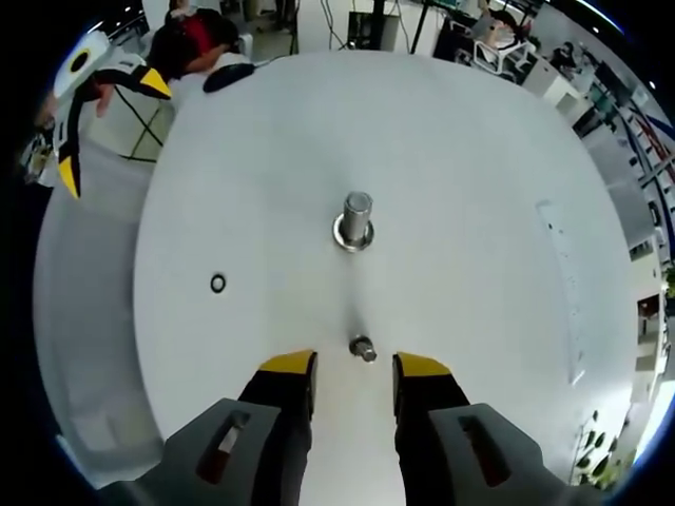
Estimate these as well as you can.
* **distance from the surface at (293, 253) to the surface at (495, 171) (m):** 0.293
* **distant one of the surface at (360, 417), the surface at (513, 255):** surface at (513, 255)
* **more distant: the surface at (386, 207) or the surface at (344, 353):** surface at (386, 207)
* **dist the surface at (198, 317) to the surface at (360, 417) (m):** 0.182
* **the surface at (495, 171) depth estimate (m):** 0.252
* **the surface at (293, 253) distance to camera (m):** 0.206
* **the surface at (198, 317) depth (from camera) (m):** 0.183
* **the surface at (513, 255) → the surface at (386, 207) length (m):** 0.168
